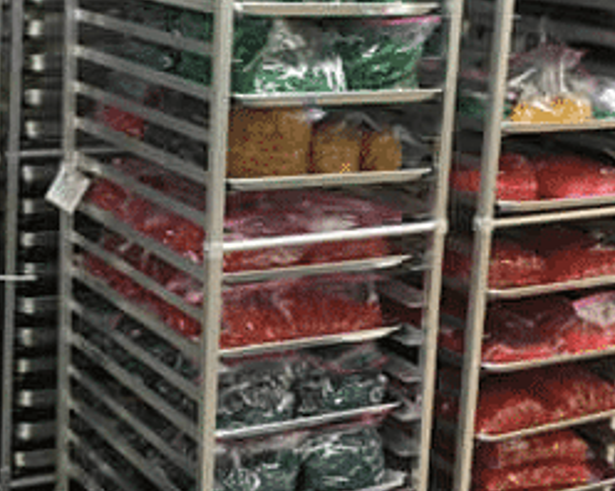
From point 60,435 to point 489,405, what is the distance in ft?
3.20

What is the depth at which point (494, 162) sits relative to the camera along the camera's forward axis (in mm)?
2642

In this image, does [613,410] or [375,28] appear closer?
[375,28]

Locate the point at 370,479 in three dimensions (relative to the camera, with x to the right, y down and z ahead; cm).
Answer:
(13, 48, 274)

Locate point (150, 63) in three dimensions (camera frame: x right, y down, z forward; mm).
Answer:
(-316, -367, 2568)

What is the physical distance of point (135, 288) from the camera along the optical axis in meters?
2.74

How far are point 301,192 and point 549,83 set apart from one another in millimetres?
581

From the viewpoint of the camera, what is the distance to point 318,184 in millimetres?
2432

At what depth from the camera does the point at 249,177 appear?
242cm

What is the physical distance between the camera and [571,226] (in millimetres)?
3037

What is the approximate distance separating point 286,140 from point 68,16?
650 mm

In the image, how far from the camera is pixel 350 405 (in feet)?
8.82

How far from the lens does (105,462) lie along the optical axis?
2955 mm

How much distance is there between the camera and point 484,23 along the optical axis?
109 inches

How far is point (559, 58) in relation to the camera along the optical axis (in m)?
2.80

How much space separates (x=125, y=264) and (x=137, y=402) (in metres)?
0.34

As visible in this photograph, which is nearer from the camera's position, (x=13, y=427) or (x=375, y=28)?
(x=375, y=28)

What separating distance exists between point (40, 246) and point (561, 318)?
1.23 metres

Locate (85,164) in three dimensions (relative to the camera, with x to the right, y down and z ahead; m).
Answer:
(-0.49, -0.18, 2.81)

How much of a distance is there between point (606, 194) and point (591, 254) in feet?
0.53
